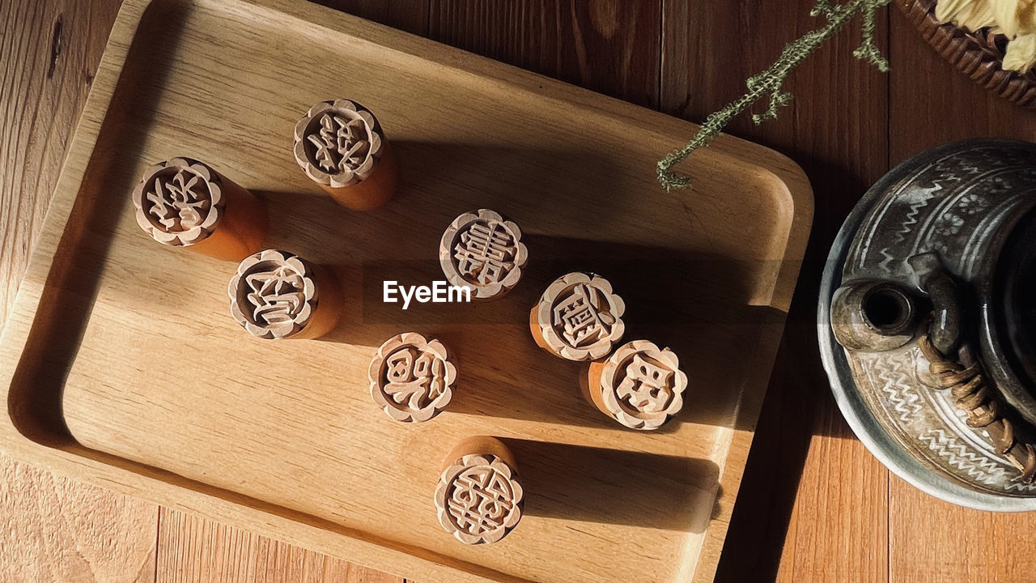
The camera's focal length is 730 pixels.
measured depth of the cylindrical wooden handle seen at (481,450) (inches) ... 11.1
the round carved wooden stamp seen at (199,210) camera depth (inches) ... 10.3
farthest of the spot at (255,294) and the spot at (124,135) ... spot at (124,135)
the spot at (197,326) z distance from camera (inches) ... 11.8
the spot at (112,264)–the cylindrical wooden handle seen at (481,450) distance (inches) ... 6.8
